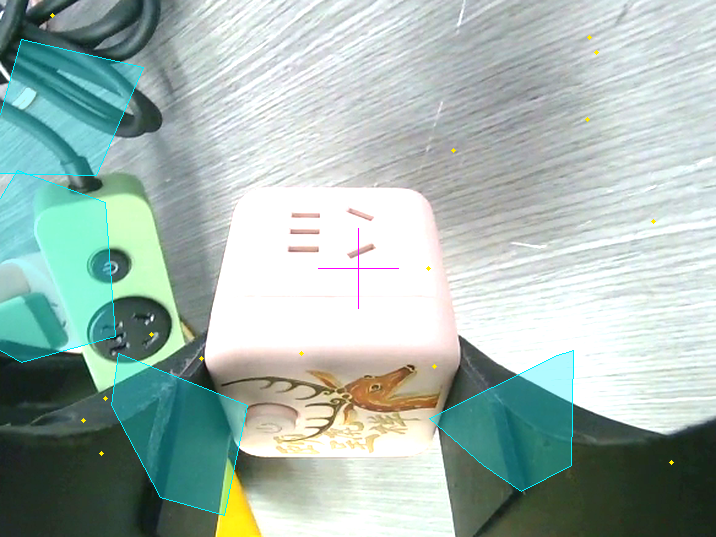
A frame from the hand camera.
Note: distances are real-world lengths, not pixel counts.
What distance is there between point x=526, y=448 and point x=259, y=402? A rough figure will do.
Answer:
6 centimetres
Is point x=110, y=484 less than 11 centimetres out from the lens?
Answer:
yes
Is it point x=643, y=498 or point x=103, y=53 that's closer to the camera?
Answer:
point x=643, y=498
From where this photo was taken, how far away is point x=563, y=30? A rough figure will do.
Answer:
16 centimetres
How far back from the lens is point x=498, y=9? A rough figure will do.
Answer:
16 centimetres
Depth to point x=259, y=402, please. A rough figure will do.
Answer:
11 centimetres
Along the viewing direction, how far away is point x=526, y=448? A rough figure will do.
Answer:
7 centimetres
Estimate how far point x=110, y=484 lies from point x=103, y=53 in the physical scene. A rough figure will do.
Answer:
22 centimetres
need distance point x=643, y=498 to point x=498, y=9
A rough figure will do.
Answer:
16 centimetres
